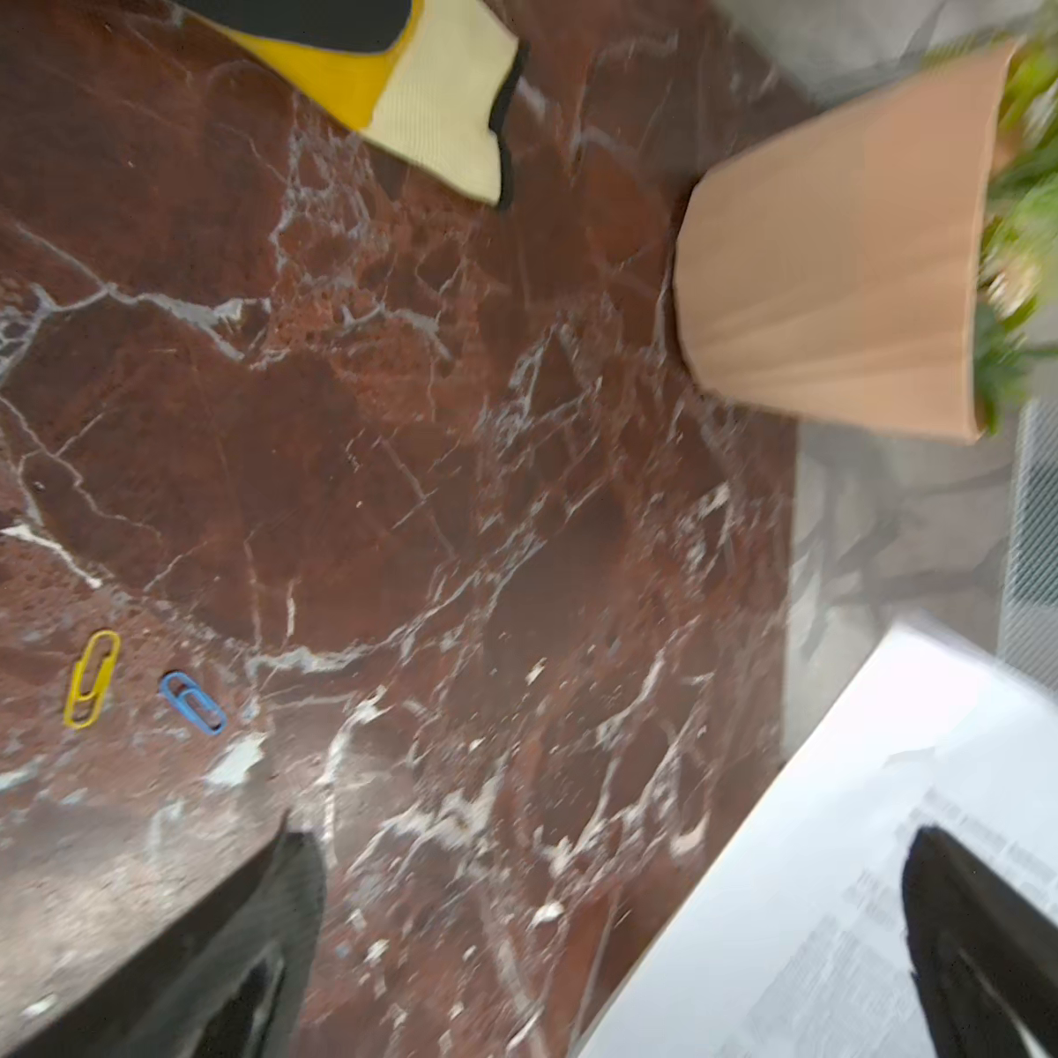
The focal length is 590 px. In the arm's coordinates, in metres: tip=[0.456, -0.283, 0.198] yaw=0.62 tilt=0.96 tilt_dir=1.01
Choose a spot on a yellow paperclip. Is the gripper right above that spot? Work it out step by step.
Yellow paperclip: at (78, 696)
Going straight down, the gripper lands at: (187, 634)
Error right in the picture ≈ -0.030 m
Error up in the picture ≈ -0.011 m
Picture right, in the arm's axes = (cos(yaw), sin(yaw)) = (cos(0.62), sin(0.62)) = (0.814, 0.581)
Picture up, in the arm's axes = (-sin(yaw), cos(yaw)) = (-0.581, 0.814)
Move = error right · picture right + error up · picture up = -0.030 · (0.814, 0.581) + (-0.011) · (-0.581, 0.814) = (-0.018, -0.026) m
New position = tip + move = (0.456, -0.283) + (-0.018, -0.026) = (0.438, -0.309) m
Distance to move = √((-0.018)² + (-0.026)²) = 0.032 m
Lined up (within 0.02 m)? 0.032 ≥ 0.02, so no
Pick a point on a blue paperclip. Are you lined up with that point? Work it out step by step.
Blue paperclip: at (178, 689)
Going straight down, the gripper lands at: (187, 634)
Error right in the picture ≈ -0.004 m
Error up in the picture ≈ -0.017 m
Picture right, in the arm's axes = (cos(yaw), sin(yaw)) = (cos(0.62), sin(0.62)) = (0.814, 0.581)
Picture up, in the arm's axes = (-sin(yaw), cos(yaw)) = (-0.581, 0.814)
Move = error right · picture right + error up · picture up = -0.004 · (0.814, 0.581) + (-0.017) · (-0.581, 0.814) = (0.007, -0.016) m
New position = tip + move = (0.456, -0.283) + (0.007, -0.016) = (0.463, -0.299) m
Distance to move = √(0.007² + (-0.016)²) = 0.017 m
Lined up (within 0.02 m)? 0.017 < 0.02, so yes
